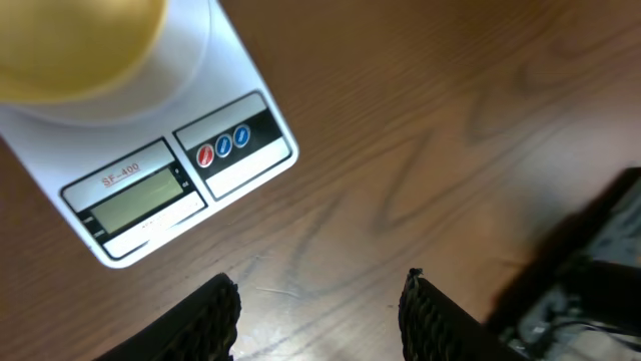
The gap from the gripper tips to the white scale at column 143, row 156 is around 0.167 m.
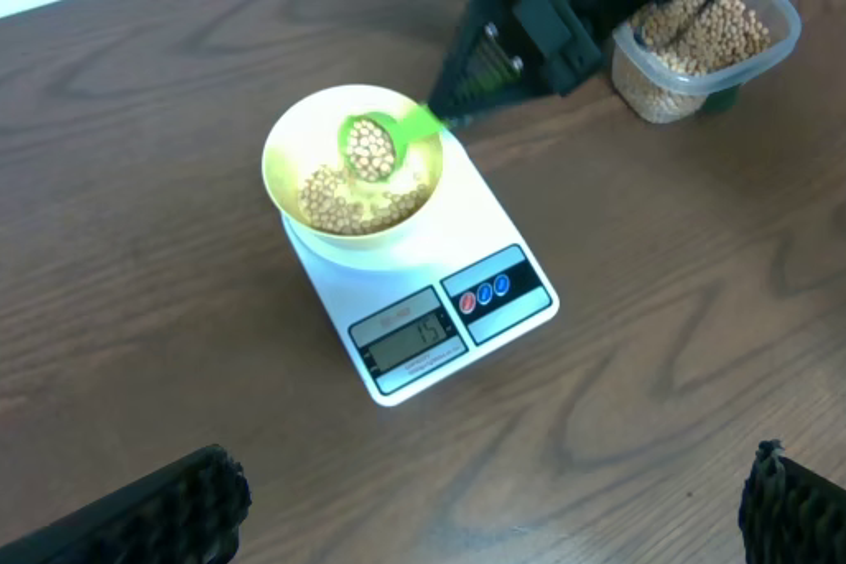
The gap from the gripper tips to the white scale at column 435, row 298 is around 0.294 m.
